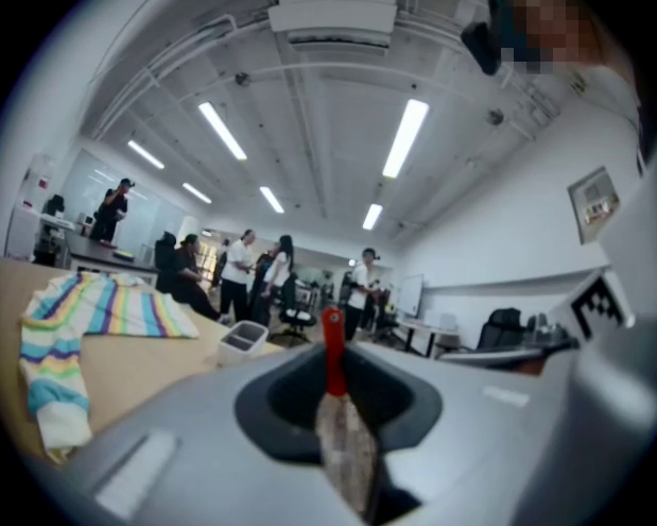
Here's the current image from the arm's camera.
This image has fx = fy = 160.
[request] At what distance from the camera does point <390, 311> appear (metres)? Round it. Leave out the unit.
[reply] 4.41
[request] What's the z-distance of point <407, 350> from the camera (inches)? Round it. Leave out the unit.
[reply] 91
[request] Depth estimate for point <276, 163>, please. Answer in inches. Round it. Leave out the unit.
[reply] 134
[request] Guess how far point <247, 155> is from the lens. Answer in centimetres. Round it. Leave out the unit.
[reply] 328
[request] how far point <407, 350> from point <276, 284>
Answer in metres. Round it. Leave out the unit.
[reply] 2.34
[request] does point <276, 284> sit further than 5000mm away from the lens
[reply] No
